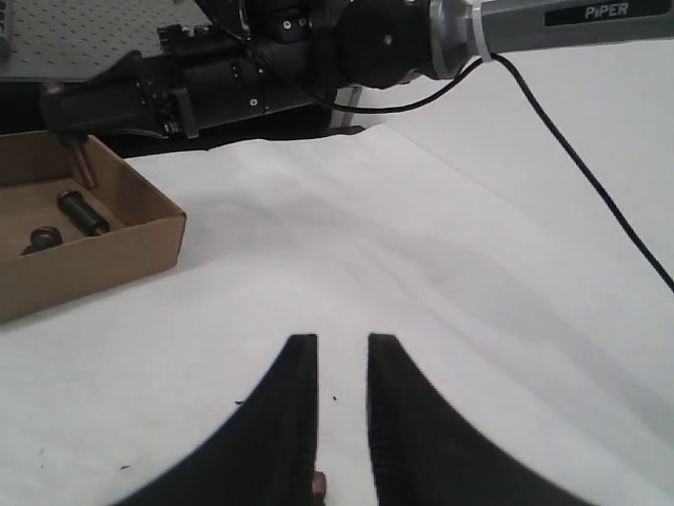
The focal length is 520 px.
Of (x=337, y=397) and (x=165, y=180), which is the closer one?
(x=337, y=397)

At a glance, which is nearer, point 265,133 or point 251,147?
point 251,147

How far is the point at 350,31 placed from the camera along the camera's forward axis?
323mm

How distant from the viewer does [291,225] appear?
0.529 metres

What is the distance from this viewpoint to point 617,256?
27.62 inches

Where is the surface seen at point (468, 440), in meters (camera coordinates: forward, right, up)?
(0.075, 0.019, -0.030)

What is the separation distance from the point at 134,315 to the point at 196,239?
11.0 centimetres

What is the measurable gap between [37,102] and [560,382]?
54.4 cm

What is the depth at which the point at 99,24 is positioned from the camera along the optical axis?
2.238 ft

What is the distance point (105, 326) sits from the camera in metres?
0.346

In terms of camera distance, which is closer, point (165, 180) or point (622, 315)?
point (165, 180)

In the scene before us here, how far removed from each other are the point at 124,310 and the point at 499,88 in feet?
1.971

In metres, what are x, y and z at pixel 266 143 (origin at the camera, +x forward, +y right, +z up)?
(0.673, -0.092, 0.112)

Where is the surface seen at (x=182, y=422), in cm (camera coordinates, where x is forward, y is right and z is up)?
(30.5, -9.0, -11.1)

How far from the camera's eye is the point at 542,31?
0.301m

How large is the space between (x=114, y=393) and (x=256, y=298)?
13.4cm

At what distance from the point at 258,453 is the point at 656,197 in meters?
0.718

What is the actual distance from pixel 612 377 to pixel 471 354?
0.146m

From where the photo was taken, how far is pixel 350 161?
72.4 cm

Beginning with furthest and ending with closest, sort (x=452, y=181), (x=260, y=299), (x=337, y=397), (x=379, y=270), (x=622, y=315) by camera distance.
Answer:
(x=452, y=181)
(x=622, y=315)
(x=379, y=270)
(x=260, y=299)
(x=337, y=397)

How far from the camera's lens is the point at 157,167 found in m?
0.542

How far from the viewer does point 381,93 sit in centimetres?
88.6

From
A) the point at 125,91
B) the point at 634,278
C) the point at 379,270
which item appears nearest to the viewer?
the point at 125,91
